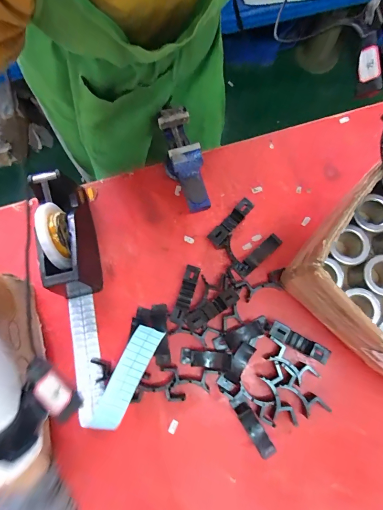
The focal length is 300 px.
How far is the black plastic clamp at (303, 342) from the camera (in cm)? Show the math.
Opposite edges: (270, 327), (327, 359)
True size across the line of sight ~ 11.0 cm
Size in the image = sqrt((327 - 270)**2 + (359 - 327)**2) = 65 px
Depth = focal length * true size / size in the image = 300 * 11.0 / 65 = 50.8 cm
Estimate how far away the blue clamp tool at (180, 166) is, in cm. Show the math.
Opposite edges: (174, 108), (194, 213)
True size across the line of sight ~ 19.2 cm
Size in the image = sqrt((194 - 174)**2 + (213 - 108)**2) = 107 px
Depth = focal length * true size / size in the image = 300 * 19.2 / 107 = 53.8 cm
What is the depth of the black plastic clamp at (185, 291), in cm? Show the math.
Opposite edges: (195, 266), (175, 324)
True size across the line of sight ~ 10.6 cm
Size in the image = sqrt((195 - 175)**2 + (324 - 266)**2) = 61 px
Depth = focal length * true size / size in the image = 300 * 10.6 / 61 = 52.1 cm
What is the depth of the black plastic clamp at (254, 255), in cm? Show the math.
Opposite edges: (236, 273), (278, 237)
True size across the line of sight ~ 9.9 cm
Size in the image = sqrt((278 - 236)**2 + (273 - 237)**2) = 55 px
Depth = focal length * true size / size in the image = 300 * 9.9 / 55 = 54.0 cm
